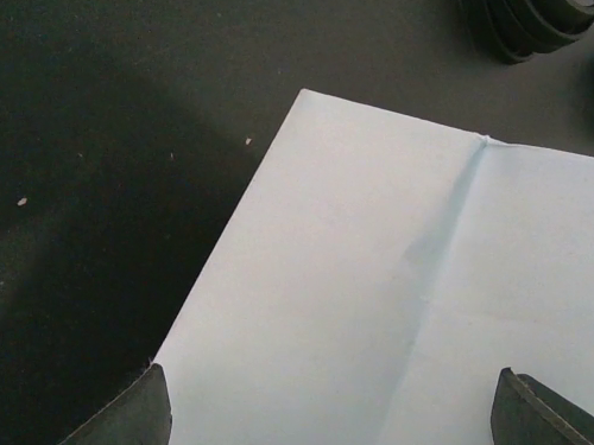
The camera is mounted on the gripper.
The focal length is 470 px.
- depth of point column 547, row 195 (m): 0.118
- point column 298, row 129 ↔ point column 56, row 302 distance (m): 0.089
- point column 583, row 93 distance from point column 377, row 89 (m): 0.268
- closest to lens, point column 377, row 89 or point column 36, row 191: point column 36, row 191
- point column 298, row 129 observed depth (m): 0.142
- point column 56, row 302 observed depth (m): 0.144
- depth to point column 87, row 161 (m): 0.147
